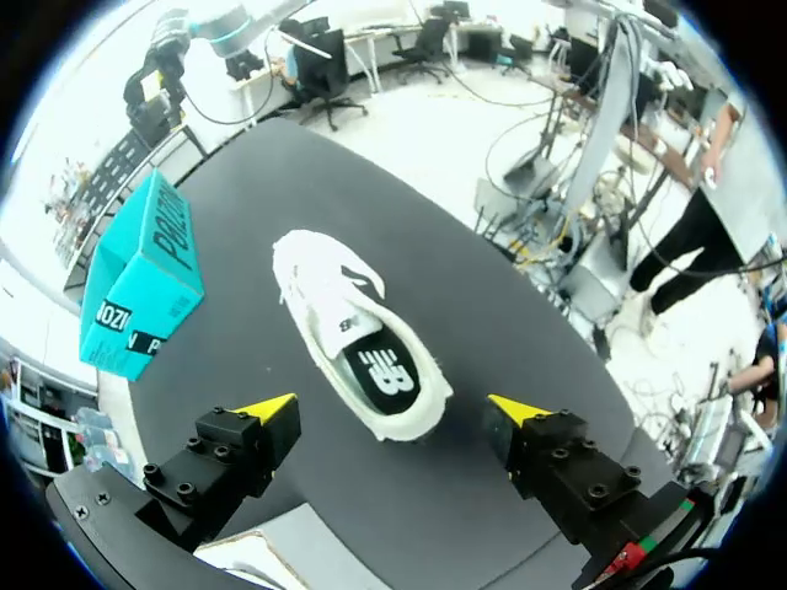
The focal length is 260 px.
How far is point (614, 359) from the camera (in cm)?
89.5
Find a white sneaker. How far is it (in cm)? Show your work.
Pixel: (381, 369)
Edge pixels: (315, 360), (391, 311)
Size in the image = √((391 − 315)² + (360 − 311)²) = 90 px
True size ≈ 7.9 cm
Distance = focal length × true size ÷ size in the image = 260 × 7.9 ÷ 90 = 22.8 cm
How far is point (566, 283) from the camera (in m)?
0.90
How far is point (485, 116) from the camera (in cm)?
178.3
